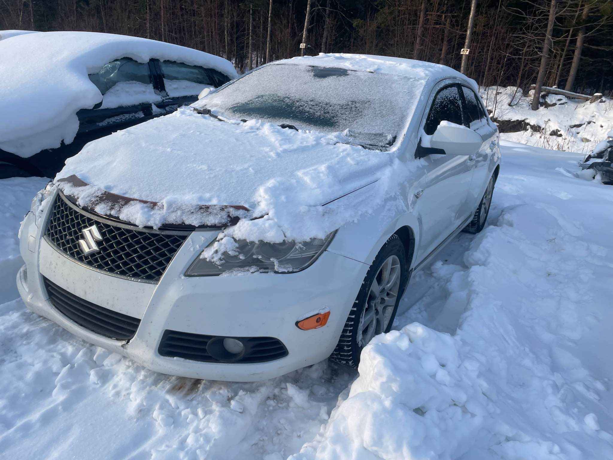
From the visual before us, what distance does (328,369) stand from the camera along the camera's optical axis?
7.68 ft

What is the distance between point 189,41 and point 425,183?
24559 mm

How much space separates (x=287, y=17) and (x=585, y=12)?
13483mm

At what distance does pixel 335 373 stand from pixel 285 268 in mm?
823

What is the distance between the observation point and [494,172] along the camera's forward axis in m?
4.77

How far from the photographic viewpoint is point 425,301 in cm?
309

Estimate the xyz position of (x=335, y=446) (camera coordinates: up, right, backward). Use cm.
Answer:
(-79, 11, -161)

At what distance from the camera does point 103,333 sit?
1951 millimetres

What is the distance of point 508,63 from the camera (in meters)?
23.1

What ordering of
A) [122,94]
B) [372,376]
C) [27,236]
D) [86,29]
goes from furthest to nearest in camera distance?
[86,29]
[122,94]
[27,236]
[372,376]

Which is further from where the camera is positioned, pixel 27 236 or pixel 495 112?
pixel 495 112

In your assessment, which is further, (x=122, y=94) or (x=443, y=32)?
(x=443, y=32)

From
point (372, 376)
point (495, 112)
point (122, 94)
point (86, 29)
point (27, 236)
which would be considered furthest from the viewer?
point (86, 29)

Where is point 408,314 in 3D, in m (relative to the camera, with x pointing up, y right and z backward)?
(-0.56, 0.67, -2.89)

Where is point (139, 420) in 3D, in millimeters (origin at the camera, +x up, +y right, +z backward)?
(-799, -700, -1851)

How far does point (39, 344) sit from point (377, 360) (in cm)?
170

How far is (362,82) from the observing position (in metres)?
3.19

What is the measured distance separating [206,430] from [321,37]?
76.2 feet

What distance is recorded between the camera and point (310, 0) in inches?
682

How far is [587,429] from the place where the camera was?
1950 mm

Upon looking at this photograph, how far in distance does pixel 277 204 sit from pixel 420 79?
5.99ft

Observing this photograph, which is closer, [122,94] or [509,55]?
[122,94]

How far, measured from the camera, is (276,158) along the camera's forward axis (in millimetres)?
2340
